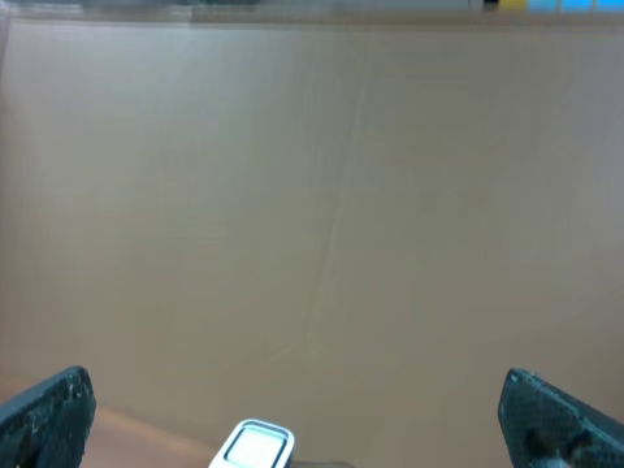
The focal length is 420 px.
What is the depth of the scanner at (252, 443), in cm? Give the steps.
Real size ~ 9.6 cm
Endpoints: (224, 443), (294, 443)
Apparent size = 294 - 224 = 70 px
Depth = focal length * real size / apparent size = 420 * 9.6 / 70 = 57.6 cm
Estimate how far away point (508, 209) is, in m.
0.624
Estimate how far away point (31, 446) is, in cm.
7.5
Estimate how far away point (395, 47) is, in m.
0.698
